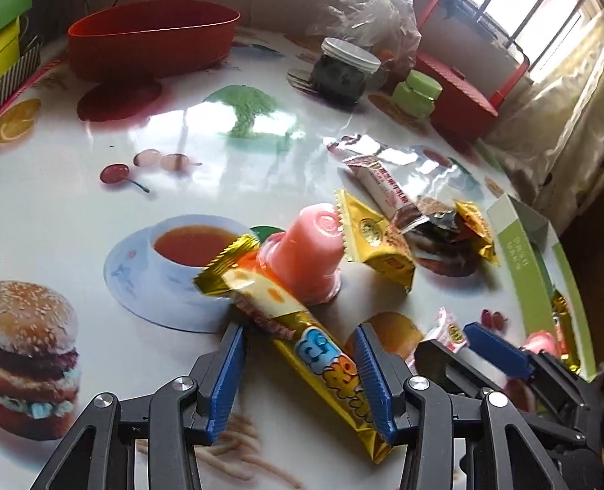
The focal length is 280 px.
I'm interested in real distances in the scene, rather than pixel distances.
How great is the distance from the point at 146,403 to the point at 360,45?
16.70 inches

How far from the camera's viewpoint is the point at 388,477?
4.20 inches

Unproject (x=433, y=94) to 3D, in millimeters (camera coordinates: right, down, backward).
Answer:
(175, -204, -302)

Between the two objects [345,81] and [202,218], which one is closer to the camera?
[202,218]

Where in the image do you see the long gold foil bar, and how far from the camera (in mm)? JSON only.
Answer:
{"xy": [300, 327], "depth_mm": 114}

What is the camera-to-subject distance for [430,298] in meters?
0.178

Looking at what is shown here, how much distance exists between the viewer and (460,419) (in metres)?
0.060

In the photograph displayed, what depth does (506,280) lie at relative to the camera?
0.753 feet

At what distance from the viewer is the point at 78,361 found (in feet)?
0.294

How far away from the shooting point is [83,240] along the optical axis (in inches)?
4.67

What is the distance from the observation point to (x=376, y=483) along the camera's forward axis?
0.103m

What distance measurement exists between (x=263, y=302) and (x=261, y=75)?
266mm

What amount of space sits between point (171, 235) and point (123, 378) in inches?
3.14

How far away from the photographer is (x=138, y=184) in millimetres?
148

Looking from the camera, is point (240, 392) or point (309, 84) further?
point (309, 84)

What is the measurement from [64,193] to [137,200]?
56 mm

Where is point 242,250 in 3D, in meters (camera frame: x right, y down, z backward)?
(-0.027, 0.003, -0.125)

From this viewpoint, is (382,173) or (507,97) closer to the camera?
(382,173)
